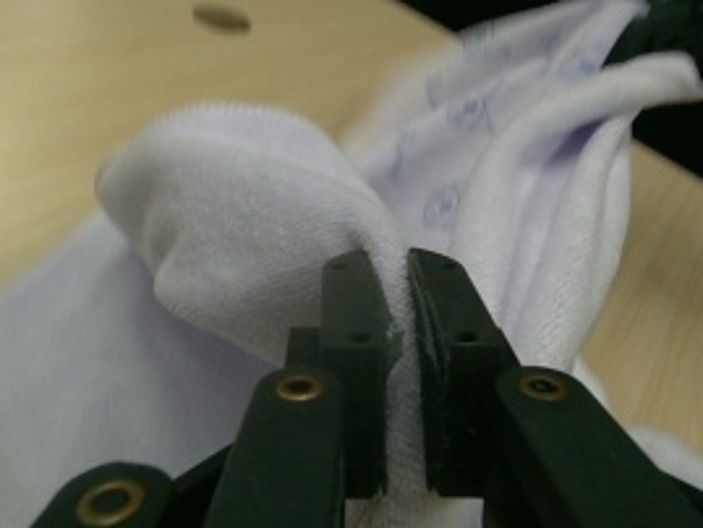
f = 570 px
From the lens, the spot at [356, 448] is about 77 mm away.
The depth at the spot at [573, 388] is 70 mm.
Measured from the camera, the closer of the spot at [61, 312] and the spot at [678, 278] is the spot at [61, 312].
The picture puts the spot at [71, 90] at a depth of 334 mm.
